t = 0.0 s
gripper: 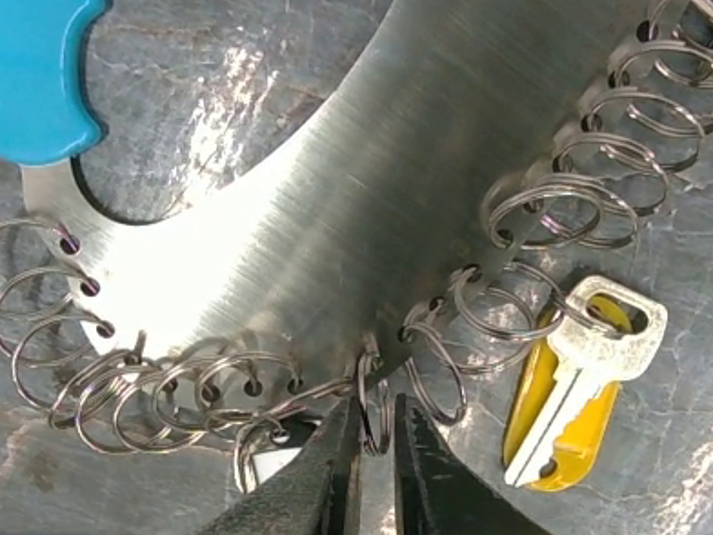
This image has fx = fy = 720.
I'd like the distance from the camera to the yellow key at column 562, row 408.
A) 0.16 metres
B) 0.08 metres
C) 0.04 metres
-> A)
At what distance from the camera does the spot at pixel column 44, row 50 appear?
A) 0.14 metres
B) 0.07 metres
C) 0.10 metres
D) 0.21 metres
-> A)
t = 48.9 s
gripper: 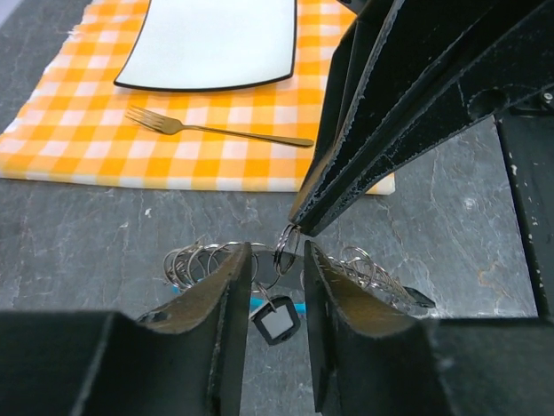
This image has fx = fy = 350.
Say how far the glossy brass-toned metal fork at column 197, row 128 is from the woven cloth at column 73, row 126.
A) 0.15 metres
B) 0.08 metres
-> A)
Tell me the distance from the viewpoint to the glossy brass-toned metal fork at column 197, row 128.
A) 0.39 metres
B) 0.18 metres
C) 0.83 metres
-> A)
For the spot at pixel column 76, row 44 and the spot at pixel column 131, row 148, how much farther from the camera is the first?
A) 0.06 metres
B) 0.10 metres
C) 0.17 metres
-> B)
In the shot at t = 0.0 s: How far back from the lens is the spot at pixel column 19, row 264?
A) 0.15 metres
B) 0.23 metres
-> A)
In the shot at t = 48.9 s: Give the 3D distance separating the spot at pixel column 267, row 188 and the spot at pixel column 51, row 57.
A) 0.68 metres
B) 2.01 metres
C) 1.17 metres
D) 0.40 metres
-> D)
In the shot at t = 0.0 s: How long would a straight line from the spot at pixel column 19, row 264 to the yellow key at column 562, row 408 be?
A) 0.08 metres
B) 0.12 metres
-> B)
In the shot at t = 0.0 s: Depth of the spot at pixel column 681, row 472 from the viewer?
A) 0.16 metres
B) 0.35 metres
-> A)
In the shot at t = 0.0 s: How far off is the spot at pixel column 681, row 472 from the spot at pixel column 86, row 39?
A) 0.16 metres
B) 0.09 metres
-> A)
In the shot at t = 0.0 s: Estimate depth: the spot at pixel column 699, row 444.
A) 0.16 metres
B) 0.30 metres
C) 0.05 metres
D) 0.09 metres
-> A)
